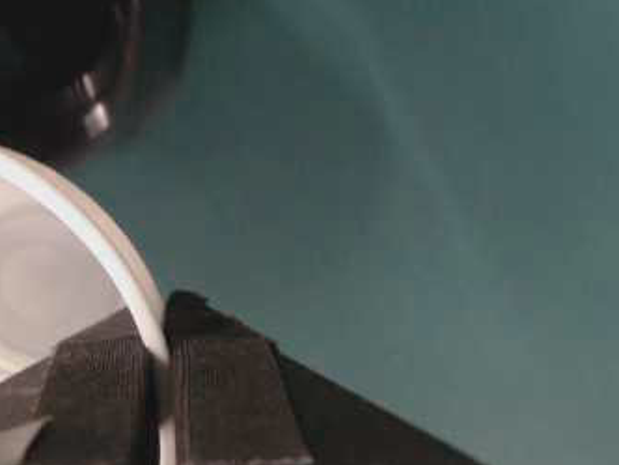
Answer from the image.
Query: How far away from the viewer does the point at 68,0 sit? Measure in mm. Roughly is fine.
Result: around 302 millimeters
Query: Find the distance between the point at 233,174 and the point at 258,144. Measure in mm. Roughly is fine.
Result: around 10 millimeters
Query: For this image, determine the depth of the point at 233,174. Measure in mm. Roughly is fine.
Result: around 311 millimeters
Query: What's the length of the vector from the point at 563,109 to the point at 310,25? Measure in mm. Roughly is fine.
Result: around 65 millimeters
